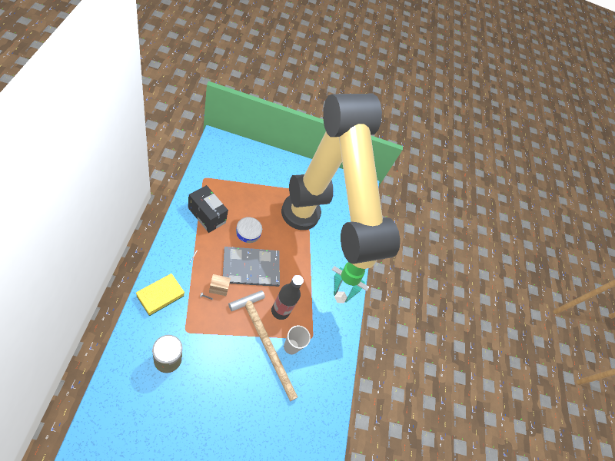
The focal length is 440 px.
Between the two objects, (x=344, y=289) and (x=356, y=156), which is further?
(x=344, y=289)

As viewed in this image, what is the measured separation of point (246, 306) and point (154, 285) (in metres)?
0.273

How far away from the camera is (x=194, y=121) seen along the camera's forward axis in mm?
2515

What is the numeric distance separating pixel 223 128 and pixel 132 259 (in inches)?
30.53

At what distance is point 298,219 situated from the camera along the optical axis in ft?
5.018

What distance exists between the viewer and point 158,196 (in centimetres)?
221.2

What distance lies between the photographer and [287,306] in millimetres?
1269

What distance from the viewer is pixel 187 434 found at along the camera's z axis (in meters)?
1.143

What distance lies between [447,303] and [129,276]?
1574 mm

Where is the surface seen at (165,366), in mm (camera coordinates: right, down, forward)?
(-367, 353, 1146)

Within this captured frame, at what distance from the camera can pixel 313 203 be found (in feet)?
4.709

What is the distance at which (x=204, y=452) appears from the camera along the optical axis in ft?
3.712

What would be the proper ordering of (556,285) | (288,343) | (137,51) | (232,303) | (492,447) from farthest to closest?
1. (556,285)
2. (492,447)
3. (137,51)
4. (232,303)
5. (288,343)

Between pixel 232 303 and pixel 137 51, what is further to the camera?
pixel 137 51

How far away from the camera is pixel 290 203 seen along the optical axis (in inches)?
61.20

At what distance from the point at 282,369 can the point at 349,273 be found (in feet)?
1.107

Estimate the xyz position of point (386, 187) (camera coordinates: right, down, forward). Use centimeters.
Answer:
(46.9, -25.8, 263.2)

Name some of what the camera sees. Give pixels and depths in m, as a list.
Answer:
- box [207, 208]: 1.405 m
- cup [297, 339]: 1.324 m
- block [219, 285]: 1.313 m
- bottle [287, 298]: 1.240 m
